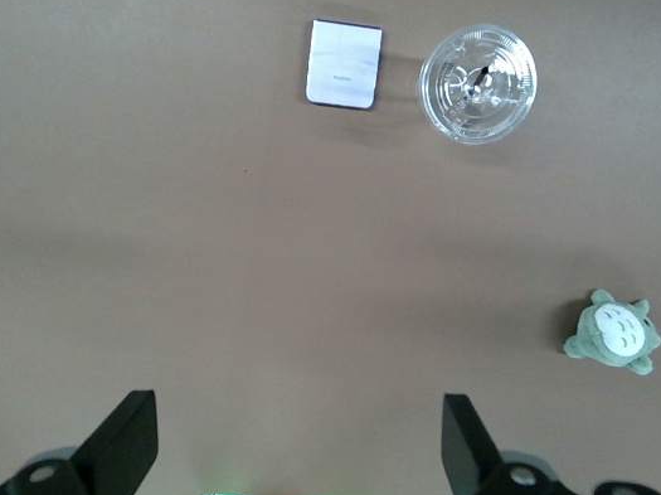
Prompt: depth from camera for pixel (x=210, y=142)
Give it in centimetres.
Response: ~55.7 cm

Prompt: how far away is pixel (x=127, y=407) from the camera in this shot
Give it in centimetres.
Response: ~13.8 cm

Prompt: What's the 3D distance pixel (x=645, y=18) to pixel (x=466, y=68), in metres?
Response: ~0.278 m

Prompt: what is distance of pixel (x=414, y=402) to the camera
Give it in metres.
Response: ~0.661 m

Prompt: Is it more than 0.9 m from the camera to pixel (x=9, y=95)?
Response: No

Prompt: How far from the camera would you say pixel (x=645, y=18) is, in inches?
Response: ~20.5 in

